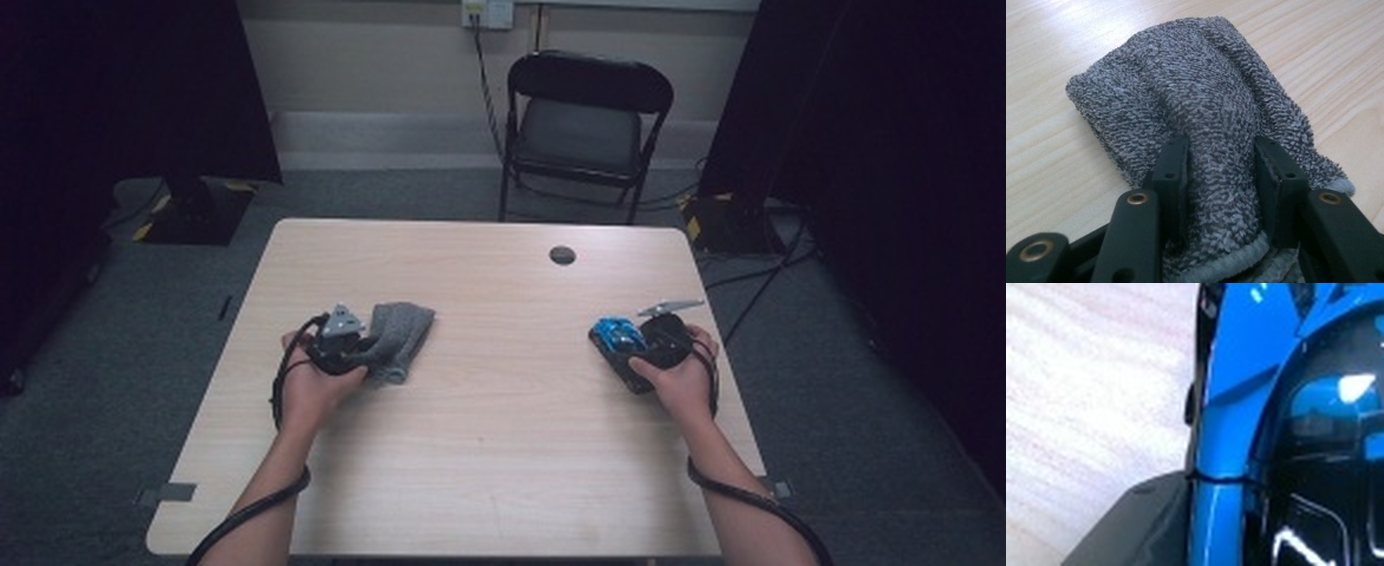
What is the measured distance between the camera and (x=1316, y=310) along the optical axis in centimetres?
9.0

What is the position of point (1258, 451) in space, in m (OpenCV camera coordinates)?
(0.008, 0.004, 0.083)

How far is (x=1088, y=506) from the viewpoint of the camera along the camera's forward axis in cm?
12.7

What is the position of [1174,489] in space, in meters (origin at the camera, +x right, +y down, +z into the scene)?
(-0.002, 0.009, 0.086)

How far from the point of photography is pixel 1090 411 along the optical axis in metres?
0.137

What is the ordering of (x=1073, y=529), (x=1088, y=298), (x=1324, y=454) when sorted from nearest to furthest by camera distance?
(x=1324, y=454) < (x=1073, y=529) < (x=1088, y=298)

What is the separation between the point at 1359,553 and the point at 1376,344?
0.029m

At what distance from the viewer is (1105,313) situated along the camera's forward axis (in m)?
0.148

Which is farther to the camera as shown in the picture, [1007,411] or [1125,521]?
[1007,411]

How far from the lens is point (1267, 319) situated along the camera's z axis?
91 millimetres

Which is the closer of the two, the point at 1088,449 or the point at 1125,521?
the point at 1125,521

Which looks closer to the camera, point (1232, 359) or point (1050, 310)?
point (1232, 359)

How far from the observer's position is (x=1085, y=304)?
0.151 meters

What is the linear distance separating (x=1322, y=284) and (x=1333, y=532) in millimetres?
38

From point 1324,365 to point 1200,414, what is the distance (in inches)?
0.72

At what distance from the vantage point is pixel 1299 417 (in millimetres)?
83

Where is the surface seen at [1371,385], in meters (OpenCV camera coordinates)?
(0.023, -0.005, 0.081)

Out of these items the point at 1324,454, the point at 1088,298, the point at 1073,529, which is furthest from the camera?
the point at 1088,298

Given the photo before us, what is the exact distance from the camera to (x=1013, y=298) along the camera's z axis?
15.6 centimetres

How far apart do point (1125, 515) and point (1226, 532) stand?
0.013 metres

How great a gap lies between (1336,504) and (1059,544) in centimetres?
6.6

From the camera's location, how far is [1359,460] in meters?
0.076
